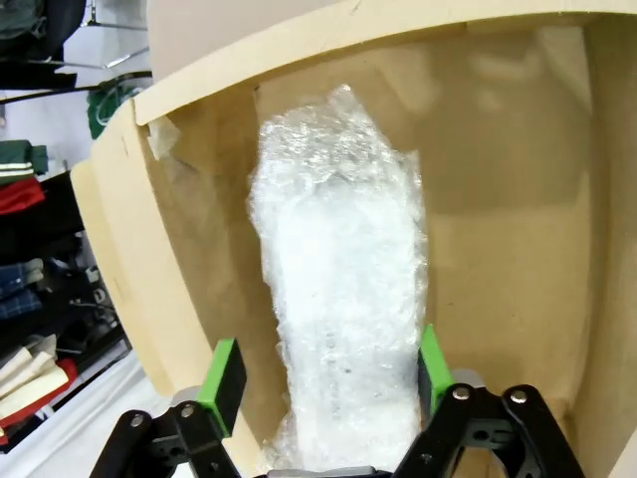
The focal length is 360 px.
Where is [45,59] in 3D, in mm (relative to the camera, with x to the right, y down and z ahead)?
(-1150, -771, 1035)

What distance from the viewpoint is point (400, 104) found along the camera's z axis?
0.164 meters

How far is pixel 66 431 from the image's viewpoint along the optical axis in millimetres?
1078

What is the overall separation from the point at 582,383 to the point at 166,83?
26.9 cm

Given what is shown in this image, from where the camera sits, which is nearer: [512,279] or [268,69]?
[268,69]

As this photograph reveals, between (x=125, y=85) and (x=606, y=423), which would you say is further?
(x=125, y=85)

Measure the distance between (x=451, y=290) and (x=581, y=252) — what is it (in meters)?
0.076

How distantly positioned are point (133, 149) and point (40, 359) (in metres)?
1.221

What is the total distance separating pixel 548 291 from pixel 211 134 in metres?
0.191

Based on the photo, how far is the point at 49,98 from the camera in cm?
171.5

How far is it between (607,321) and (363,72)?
7.03 inches

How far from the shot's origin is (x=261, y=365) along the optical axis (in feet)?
0.609

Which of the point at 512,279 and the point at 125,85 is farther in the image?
the point at 125,85

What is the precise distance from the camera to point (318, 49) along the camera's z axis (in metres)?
0.085

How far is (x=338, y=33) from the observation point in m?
0.081

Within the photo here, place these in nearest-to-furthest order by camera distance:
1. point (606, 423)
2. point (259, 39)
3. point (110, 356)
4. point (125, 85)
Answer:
1. point (259, 39)
2. point (606, 423)
3. point (125, 85)
4. point (110, 356)

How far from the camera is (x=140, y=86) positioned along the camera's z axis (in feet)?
4.009

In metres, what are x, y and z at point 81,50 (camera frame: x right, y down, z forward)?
(-1.306, -1.054, 1.443)

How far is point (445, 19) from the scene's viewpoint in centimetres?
7.0

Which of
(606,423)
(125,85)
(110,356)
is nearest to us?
(606,423)

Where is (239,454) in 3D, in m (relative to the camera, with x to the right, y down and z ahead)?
(-0.049, 0.125, 0.187)

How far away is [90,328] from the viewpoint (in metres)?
2.167
